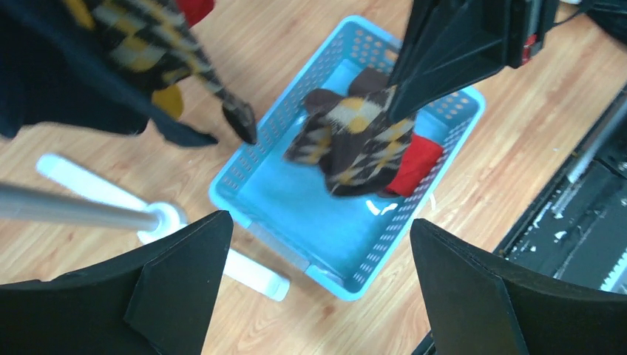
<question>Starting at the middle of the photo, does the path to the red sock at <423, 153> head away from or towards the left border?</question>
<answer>away from</answer>
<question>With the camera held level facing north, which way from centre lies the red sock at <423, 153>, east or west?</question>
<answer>east</answer>
